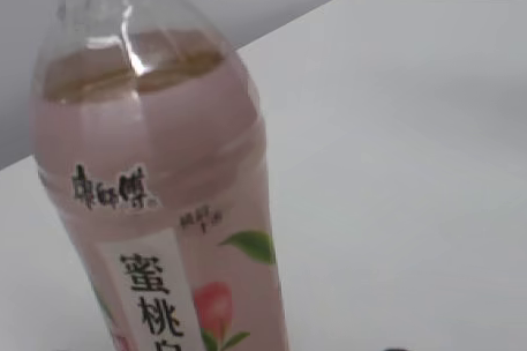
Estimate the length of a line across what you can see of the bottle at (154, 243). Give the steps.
Physical size ≈ 5.4 cm
Opposite edges: (80, 254), (270, 226)
Size in pixels = √((270 − 80)² + (254 − 226)²) = 192 px
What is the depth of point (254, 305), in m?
0.17
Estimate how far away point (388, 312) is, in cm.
28.8
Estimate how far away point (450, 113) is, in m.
0.45
